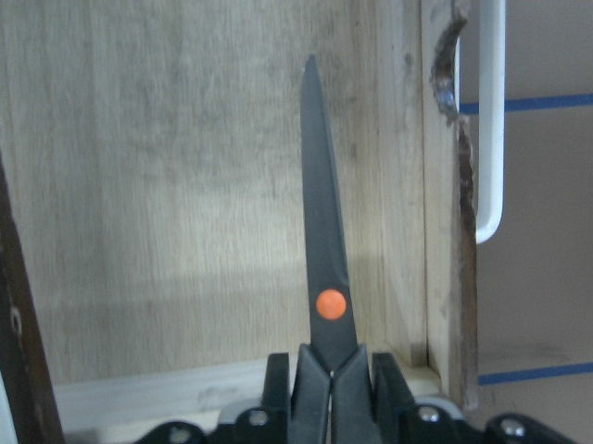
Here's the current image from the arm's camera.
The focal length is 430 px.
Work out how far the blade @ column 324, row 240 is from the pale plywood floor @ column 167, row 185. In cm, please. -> roughly 12.6 cm
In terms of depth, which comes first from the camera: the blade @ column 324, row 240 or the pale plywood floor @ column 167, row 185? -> The blade is closer.
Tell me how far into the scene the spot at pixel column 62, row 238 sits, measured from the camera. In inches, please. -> That's 9.1 in.
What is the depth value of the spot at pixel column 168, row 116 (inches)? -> I'd say 9.1 in.
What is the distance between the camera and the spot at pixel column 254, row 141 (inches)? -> The spot at pixel column 254, row 141 sits about 9.5 in away.
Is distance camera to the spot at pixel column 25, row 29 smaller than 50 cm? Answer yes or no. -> Yes.
